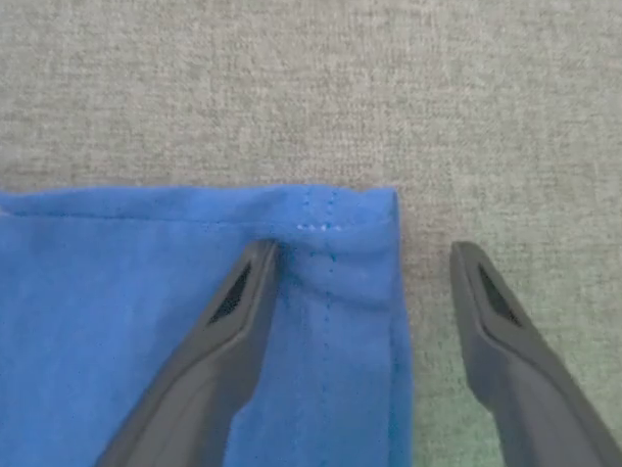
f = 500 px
depth reading for the surface at [443, 217]: 10.7 cm
d(the surface at [325, 288], the surface at [277, 295]): 0.9 cm
the surface at [407, 266] observed depth: 10.5 cm
real distance the surface at [513, 112] to the surface at [407, 266]: 4.4 cm
